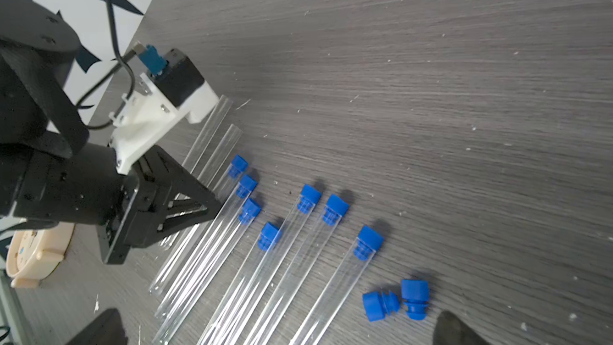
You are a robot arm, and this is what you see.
the test tube at [301, 263] or the blue stopper at [415, 288] closer to end-of-arm tool	The blue stopper
